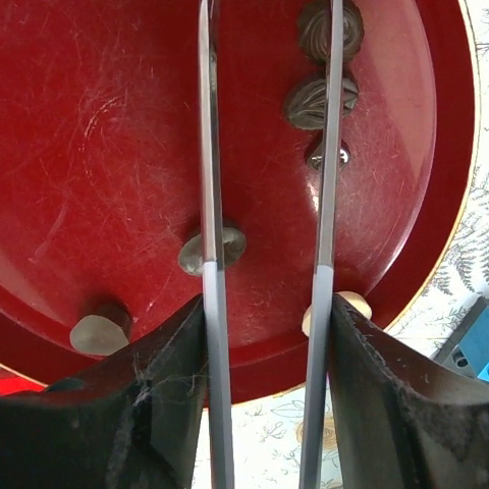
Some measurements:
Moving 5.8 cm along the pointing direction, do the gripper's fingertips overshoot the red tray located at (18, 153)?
nope
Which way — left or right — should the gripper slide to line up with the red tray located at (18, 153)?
left
